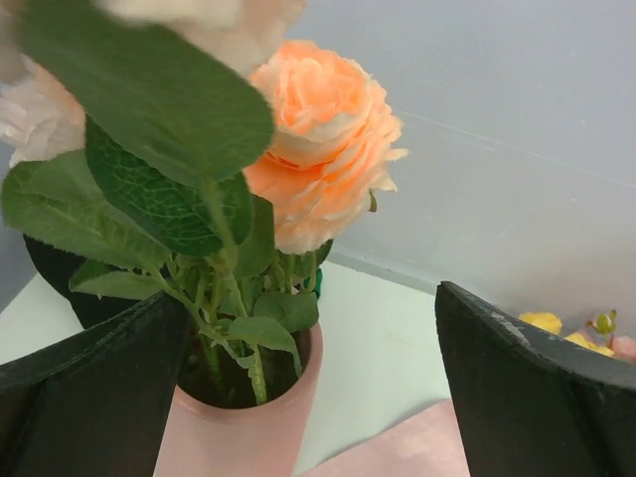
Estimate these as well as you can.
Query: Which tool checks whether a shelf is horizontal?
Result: A spirit level
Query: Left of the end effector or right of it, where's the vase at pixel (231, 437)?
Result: Left, no doubt.
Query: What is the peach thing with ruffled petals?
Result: A flower
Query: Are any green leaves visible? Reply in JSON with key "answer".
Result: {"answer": "yes"}
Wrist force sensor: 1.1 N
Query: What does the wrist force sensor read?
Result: The wrist force sensor reads 1.1 N.
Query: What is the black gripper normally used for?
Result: It is used for grasping and holding objects.
